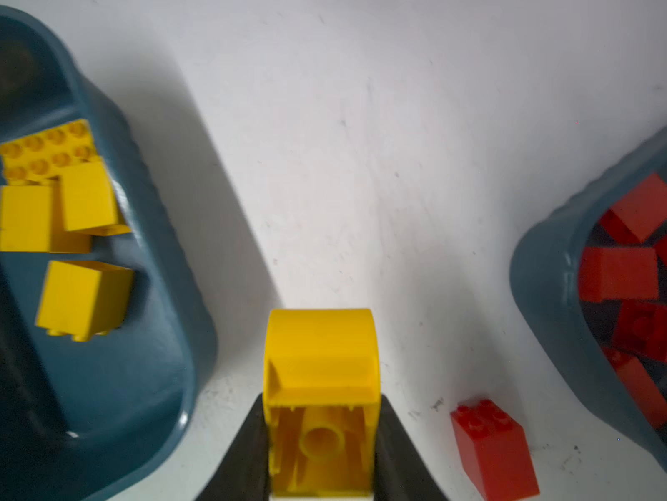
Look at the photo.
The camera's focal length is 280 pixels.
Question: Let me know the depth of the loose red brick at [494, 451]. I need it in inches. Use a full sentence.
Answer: Measured from the camera, the loose red brick at [494, 451] is 6.8 in away.

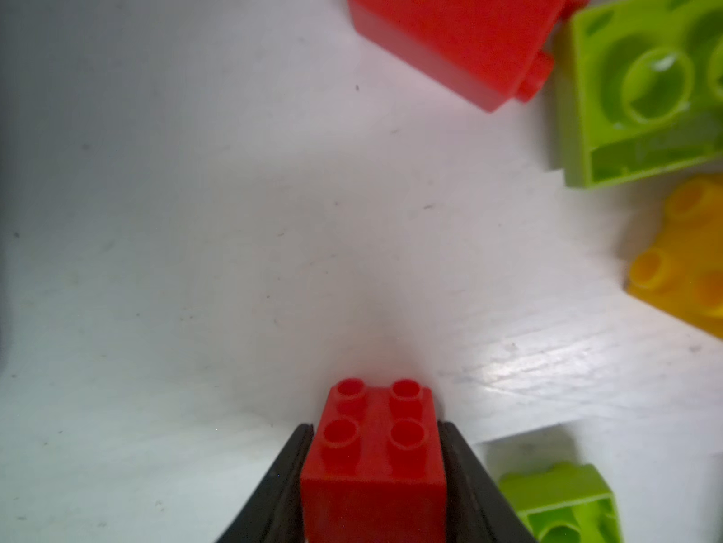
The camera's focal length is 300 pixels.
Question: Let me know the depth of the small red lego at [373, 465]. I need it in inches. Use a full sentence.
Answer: Measured from the camera, the small red lego at [373, 465] is 2.8 in away.

